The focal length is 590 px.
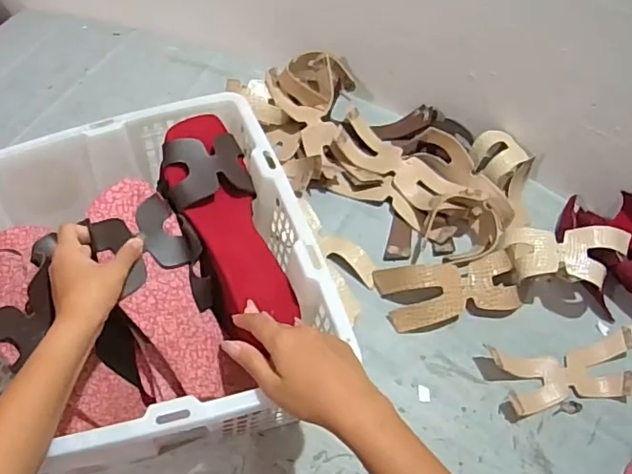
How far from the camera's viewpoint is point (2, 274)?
471 mm

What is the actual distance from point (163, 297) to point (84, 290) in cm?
9.6

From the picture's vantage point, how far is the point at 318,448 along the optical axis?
0.577m

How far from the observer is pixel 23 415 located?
34.6 centimetres

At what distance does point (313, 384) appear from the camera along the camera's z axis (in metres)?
0.407

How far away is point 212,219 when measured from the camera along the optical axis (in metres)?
0.557

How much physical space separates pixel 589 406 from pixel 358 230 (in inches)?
14.15

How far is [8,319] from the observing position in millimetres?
459

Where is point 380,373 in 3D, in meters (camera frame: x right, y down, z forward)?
(0.074, 0.146, 0.636)

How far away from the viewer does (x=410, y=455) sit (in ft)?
1.239

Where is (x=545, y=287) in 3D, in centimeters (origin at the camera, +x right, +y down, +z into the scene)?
(30.5, 5.1, 73.1)

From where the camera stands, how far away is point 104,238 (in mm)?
503

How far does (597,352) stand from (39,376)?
0.633 metres

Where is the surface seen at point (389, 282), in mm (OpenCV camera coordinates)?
(87, 51, 689)

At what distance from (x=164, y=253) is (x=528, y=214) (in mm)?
529

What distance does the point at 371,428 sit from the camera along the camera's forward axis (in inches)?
15.23
